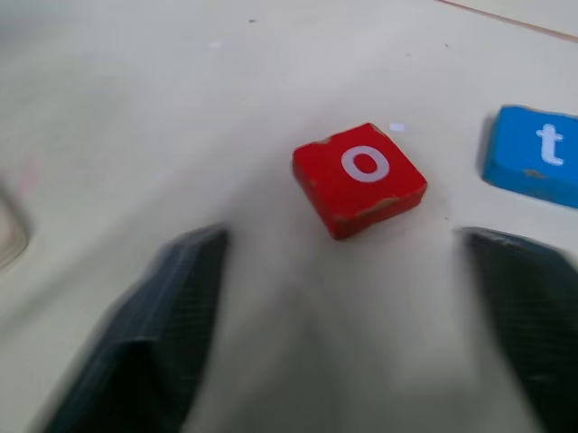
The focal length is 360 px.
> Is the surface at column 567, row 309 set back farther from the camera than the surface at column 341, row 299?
No.
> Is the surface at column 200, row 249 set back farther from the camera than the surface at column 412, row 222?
No.
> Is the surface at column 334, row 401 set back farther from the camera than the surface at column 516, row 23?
No.
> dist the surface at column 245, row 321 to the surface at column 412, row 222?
2.3in.
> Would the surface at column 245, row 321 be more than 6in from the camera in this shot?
No.
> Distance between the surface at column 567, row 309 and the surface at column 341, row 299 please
1.9in.
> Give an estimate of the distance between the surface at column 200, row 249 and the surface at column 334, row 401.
1.8in.
